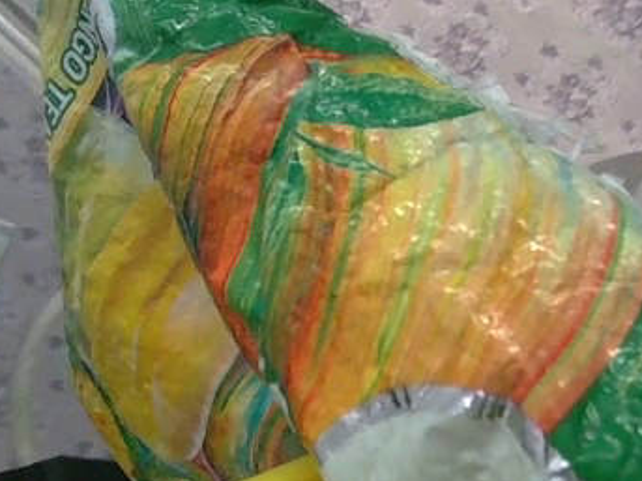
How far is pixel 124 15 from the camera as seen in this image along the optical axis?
0.09m

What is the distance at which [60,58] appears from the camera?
115 mm

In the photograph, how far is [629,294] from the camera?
0.193 ft

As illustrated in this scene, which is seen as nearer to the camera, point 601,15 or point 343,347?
point 343,347

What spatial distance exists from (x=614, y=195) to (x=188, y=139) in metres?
0.04

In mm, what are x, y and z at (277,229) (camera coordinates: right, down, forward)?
(-4, -1, 72)

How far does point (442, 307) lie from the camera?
61 millimetres

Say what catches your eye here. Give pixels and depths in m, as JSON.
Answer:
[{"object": "yellow-green packet", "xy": [386, 249], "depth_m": 0.065}]

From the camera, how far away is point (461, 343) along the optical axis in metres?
0.06

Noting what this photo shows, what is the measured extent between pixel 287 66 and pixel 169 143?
0.052 feet

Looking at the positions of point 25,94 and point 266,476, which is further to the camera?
point 25,94

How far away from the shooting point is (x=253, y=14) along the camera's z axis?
0.278ft

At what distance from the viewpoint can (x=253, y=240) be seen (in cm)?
7.5

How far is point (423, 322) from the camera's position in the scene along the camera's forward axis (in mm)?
62

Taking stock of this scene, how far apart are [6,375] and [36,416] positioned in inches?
1.59

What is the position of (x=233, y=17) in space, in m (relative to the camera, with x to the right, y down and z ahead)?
(-0.010, -0.026, 0.085)

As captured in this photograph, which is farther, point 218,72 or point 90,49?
point 90,49

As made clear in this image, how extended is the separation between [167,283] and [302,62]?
46 millimetres
